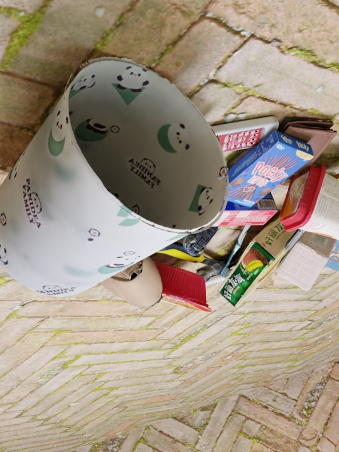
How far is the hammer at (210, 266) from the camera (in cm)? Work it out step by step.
Edge pixels: (159, 251), (238, 249)
Actual span parallel to the image plane ≈ 16.1 cm
Span in the image = √((238 − 159)² + (251 − 249)²) = 79 px
Focal length ≈ 580 px
Distance = focal length × actual span ÷ span in the image = 580 × 16.1 ÷ 79 = 118.2 cm
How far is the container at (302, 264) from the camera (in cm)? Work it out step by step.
Edge pixels: (321, 235), (291, 283)
Actual span parallel to the image plane ≈ 12.5 cm
Span in the image = √((321 − 291)² + (283 − 235)²) = 57 px
Distance = focal length × actual span ÷ span in the image = 580 × 12.5 ÷ 57 = 127.2 cm
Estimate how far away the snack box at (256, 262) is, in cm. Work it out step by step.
Edge pixels: (283, 227), (224, 298)
Actual span parallel to the image plane ≈ 19.8 cm
Span in the image = √((283 − 224)² + (298 − 227)²) = 92 px
Distance = focal length × actual span ÷ span in the image = 580 × 19.8 ÷ 92 = 124.8 cm
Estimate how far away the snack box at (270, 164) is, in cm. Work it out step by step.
Edge pixels: (227, 200), (303, 141)
Actual span parallel to the image plane ≈ 15.7 cm
Span in the image = √((303 − 227)² + (200 − 141)²) = 96 px
Distance = focal length × actual span ÷ span in the image = 580 × 15.7 ÷ 96 = 94.9 cm
